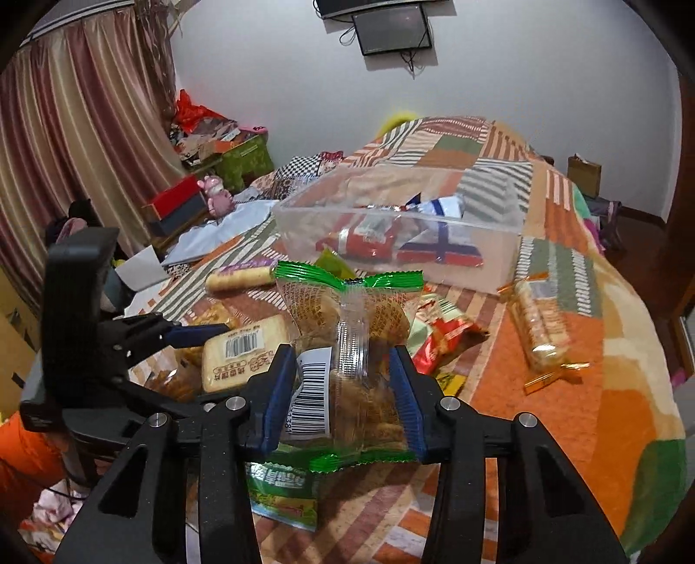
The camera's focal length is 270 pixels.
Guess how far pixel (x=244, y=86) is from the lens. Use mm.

Approximately 1397 millimetres.

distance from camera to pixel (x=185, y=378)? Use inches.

Approximately 7.8 inches.

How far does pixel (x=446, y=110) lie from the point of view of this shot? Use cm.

Approximately 118.3 centimetres.

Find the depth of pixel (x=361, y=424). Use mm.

Approximately 94 millimetres.

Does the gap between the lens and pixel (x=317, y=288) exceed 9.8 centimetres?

Yep.

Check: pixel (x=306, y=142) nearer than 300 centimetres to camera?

Yep.

